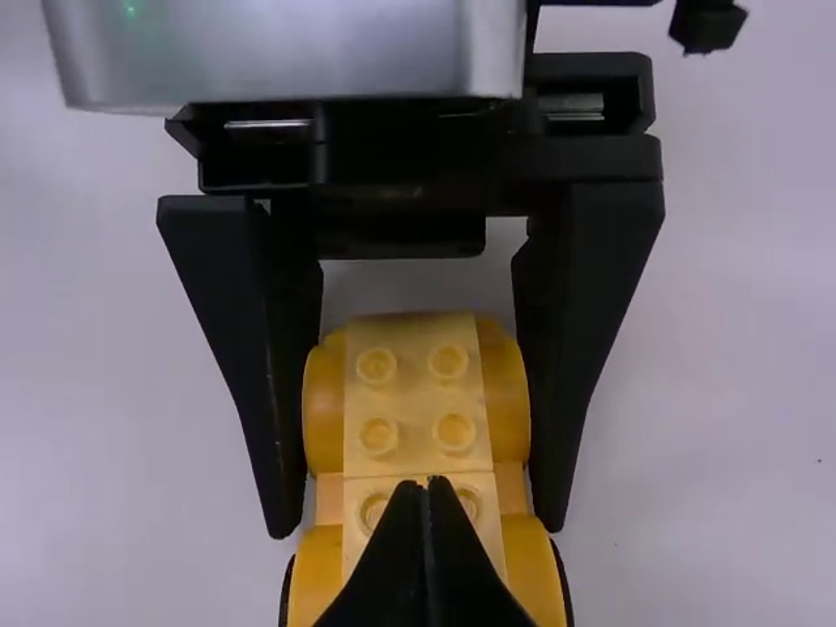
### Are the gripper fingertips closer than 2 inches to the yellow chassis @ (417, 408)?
yes

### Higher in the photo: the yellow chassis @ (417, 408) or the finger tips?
the yellow chassis @ (417, 408)

